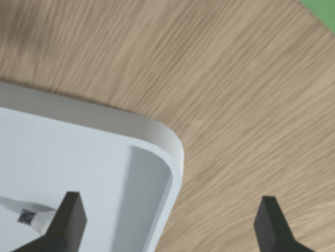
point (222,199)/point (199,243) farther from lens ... point (199,243)
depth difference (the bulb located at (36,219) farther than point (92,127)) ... 0.08 metres
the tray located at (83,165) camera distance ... 0.23 metres
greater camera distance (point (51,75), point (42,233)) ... point (42,233)
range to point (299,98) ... 0.18 metres
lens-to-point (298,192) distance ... 0.23 metres
